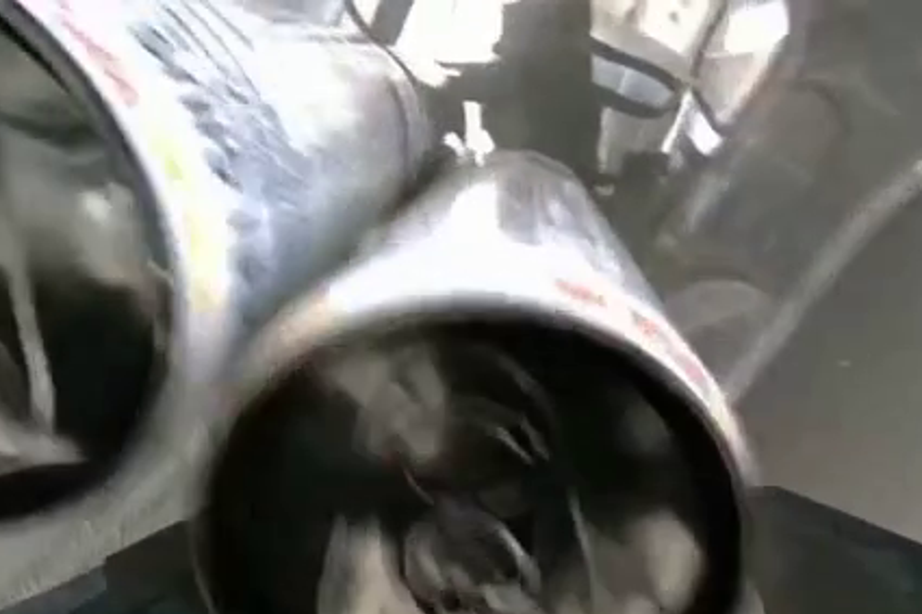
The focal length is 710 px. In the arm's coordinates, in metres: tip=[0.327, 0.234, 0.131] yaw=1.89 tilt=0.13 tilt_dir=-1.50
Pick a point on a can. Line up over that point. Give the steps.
Can: at (467, 521)
Spot straight below the gripper: (522, 519)
Offset right in the picture ≈ -0.004 m
Offset up in the picture ≈ 0.018 m
Picture right, in the arm's axes = (cos(yaw), sin(yaw)) = (cos(1.89), sin(1.89)) = (-0.314, 0.949)
Picture up, in the arm's axes = (-sin(yaw), cos(yaw)) = (-0.949, -0.314)
Move = offset right · picture right + offset up · picture up = -0.004 · (-0.314, 0.949) + 0.018 · (-0.949, -0.314) = (-0.016, -0.009) m
Goal = tip + move = (0.327, 0.234) + (-0.016, -0.009) = (0.311, 0.225) m
Length of the move = √((-0.016)² + (-0.009)²) = 0.018 m
Lined up to begin with (within 0.02 m)? 0.018 < 0.02, so yes
